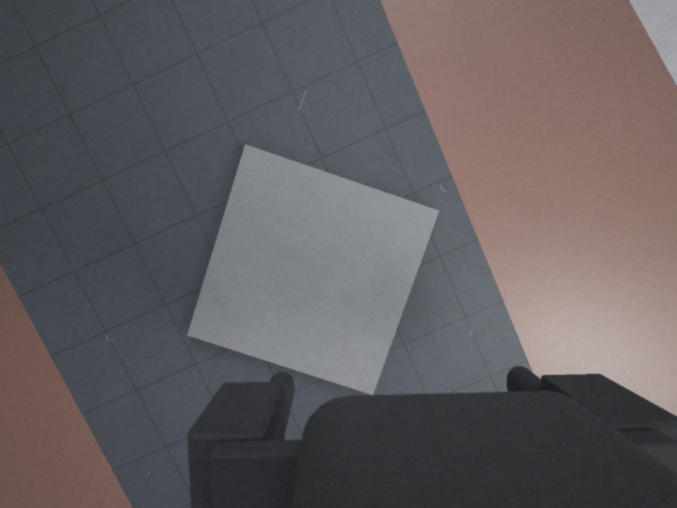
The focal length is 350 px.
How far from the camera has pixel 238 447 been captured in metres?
0.083

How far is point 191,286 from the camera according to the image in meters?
0.173

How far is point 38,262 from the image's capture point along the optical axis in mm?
172

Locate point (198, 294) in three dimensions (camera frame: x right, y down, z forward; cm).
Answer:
(-6.9, 2.0, 17.3)

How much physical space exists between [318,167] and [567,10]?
134mm

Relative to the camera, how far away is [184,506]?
7.23 inches

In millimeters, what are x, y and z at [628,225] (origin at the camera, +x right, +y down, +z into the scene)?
(140, -14, 171)

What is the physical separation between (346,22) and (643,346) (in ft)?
0.699

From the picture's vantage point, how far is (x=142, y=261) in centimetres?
17.2

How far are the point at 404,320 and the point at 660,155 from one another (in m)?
0.144

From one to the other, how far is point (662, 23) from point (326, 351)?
0.611m

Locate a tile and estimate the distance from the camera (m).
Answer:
(311, 270), 0.168 m

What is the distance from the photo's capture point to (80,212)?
169mm

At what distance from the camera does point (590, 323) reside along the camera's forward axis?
0.175 m

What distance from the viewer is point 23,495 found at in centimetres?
18.3
